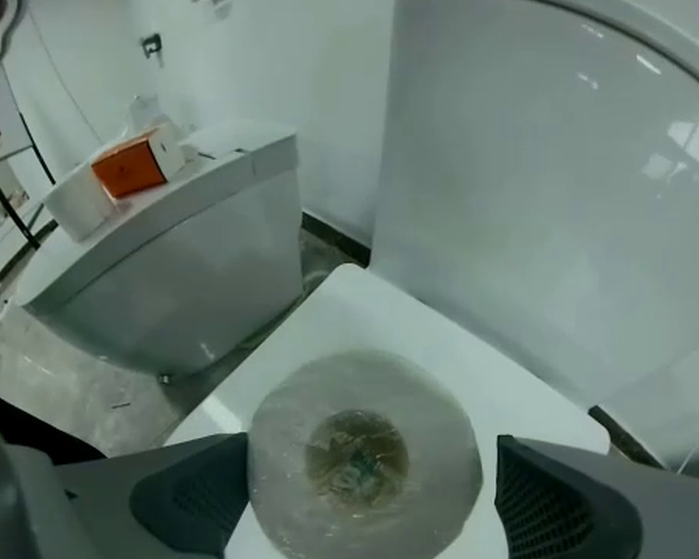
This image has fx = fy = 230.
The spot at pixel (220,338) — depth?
61.2 cm.
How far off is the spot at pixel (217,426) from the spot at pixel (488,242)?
29.7 cm.
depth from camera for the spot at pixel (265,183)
46.9 cm.
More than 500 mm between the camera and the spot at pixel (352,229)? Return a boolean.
True
